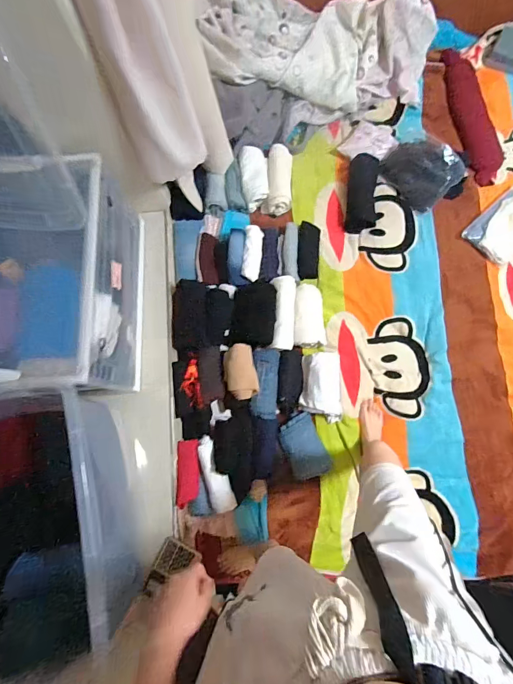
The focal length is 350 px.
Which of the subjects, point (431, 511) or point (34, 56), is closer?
point (34, 56)

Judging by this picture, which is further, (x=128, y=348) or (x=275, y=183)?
(x=275, y=183)

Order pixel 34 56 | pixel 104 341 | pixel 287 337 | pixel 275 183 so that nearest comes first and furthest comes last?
pixel 34 56 < pixel 104 341 < pixel 287 337 < pixel 275 183

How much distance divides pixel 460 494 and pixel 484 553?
0.185 m

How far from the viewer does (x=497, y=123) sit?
1424 millimetres

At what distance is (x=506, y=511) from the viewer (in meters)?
1.137

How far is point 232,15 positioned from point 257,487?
5.629 ft

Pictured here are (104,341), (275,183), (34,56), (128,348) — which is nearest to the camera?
(34,56)

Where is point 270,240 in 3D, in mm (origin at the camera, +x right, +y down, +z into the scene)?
(54, -400, 1398)

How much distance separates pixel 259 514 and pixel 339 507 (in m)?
0.286

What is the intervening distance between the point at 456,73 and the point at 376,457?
1620 millimetres

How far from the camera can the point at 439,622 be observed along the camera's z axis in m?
0.407

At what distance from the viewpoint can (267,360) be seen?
1268 millimetres

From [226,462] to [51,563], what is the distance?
581 millimetres

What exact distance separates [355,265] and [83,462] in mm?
1135

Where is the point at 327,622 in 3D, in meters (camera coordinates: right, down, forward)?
(0.083, 0.330, 0.417)

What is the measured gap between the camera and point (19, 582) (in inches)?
38.76

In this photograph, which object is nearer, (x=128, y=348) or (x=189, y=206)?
(x=128, y=348)

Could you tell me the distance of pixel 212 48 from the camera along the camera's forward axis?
3.906ft

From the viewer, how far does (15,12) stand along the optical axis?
68.8 cm

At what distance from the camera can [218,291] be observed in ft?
4.410

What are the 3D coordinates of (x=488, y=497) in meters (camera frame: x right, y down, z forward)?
(0.768, 0.514, 1.167)

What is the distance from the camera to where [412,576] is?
1.555ft
